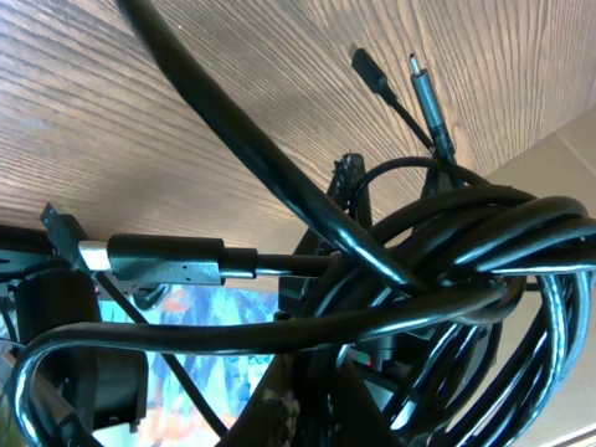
Estimate the camera's range to point (505, 145).
(A) 3 inches
(B) 12 inches
(C) 6 inches
(D) 26 inches
D
Estimate the camera's range to point (565, 258).
(A) 4 inches
(B) 1 inch
(C) 2 inches
A
Estimate the camera's range to point (116, 97).
(A) 11 inches
(B) 6 inches
A
Estimate the camera's range to point (544, 214).
(A) 6 inches
(B) 16 inches
(C) 4 inches
(D) 10 inches
C
Estimate the camera's range to point (49, 320).
(A) 13 inches
(B) 6 inches
(C) 28 inches
A
